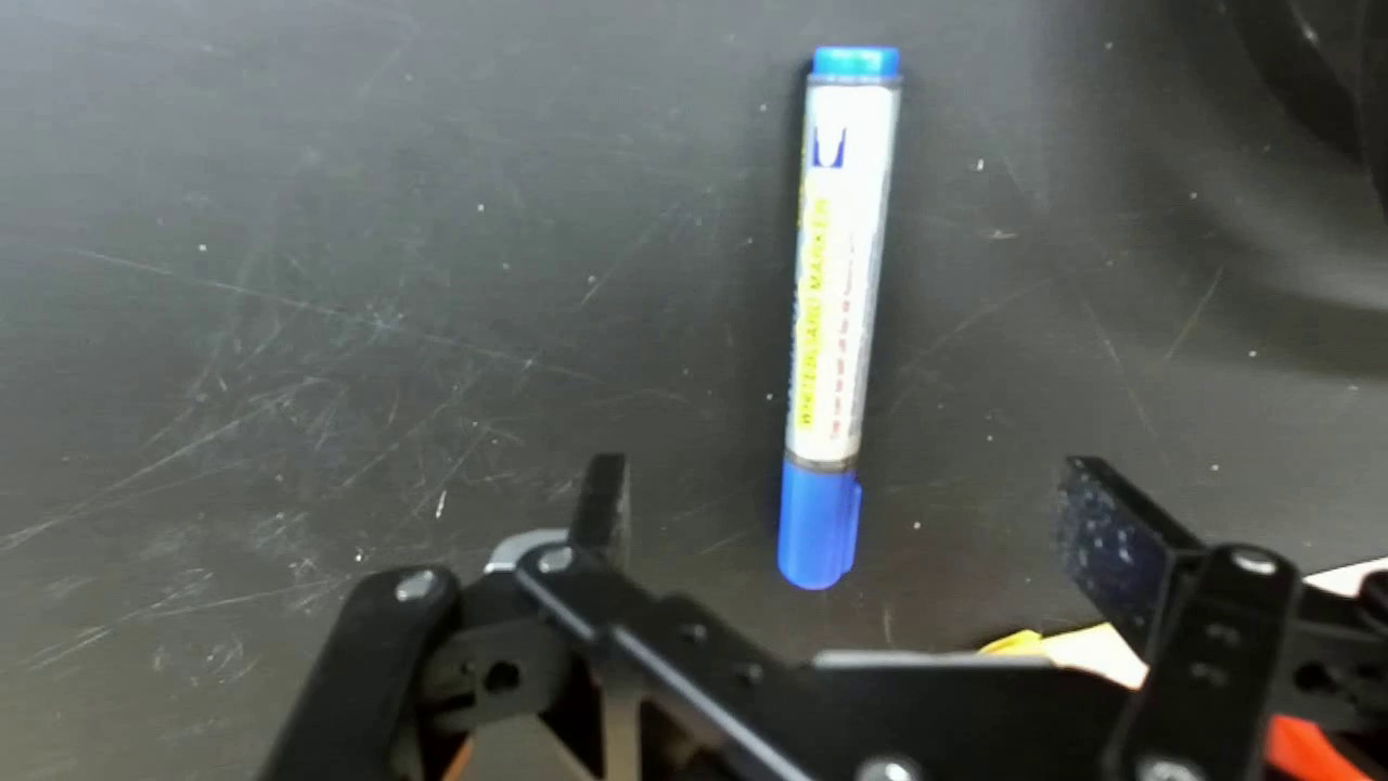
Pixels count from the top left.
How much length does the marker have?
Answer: 12.8 centimeters
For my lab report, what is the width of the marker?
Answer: 1.8 centimeters
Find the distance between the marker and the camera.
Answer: 17.0 centimeters
